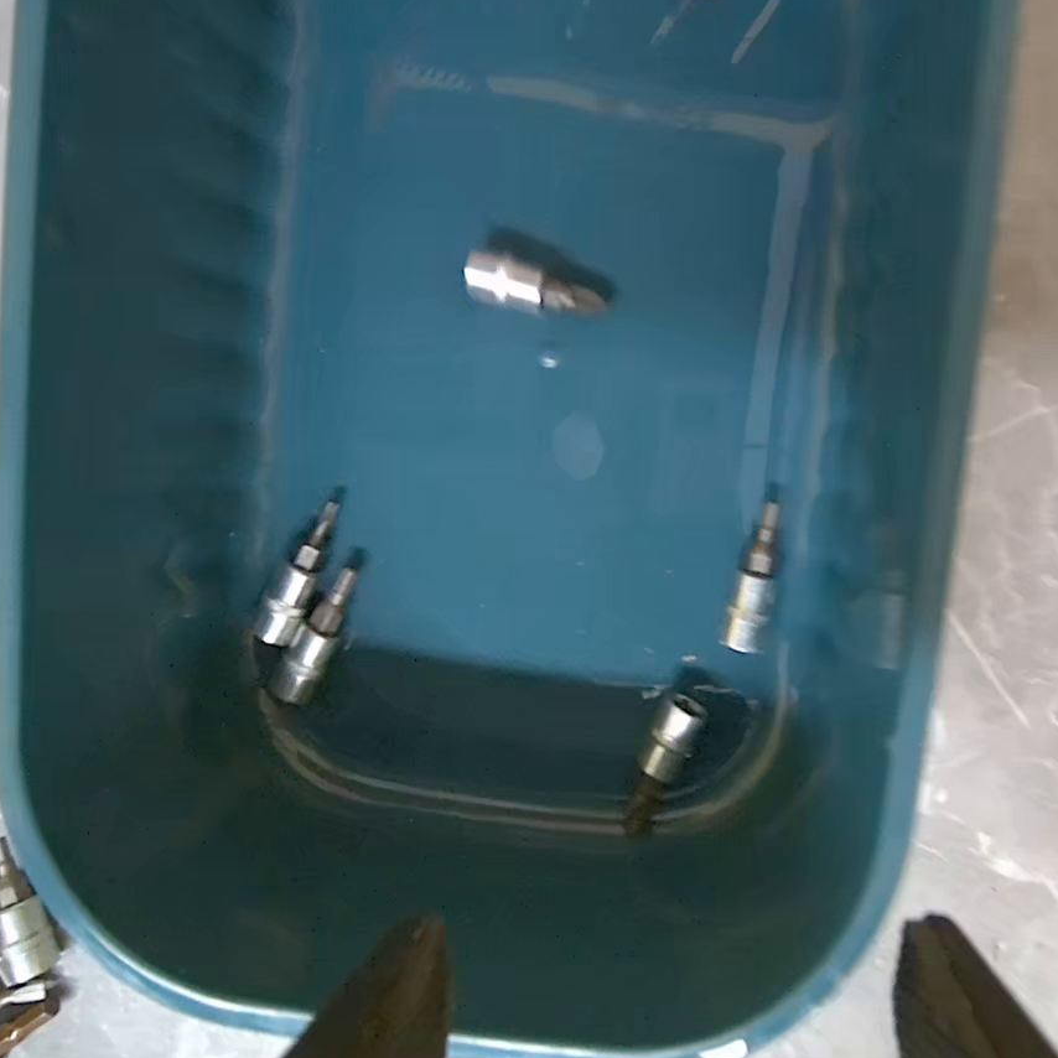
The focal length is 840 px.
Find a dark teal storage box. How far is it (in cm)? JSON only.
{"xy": [357, 42], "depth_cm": 19.9}
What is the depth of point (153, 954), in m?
0.156
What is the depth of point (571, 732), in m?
0.212
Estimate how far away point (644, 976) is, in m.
0.167
